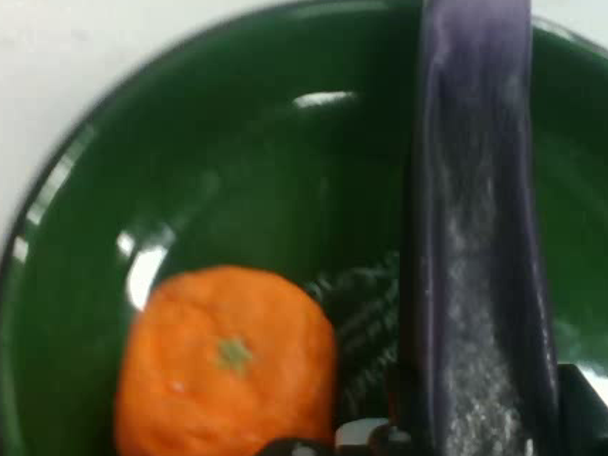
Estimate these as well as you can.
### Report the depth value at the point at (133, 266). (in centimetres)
26.1 centimetres

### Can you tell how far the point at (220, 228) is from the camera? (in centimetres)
27.0 centimetres

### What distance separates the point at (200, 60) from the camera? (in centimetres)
26.3 centimetres

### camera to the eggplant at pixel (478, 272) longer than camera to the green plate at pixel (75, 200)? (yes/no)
no

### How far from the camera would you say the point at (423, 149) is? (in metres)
0.201 metres

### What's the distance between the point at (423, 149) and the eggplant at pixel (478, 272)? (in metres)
0.034 metres

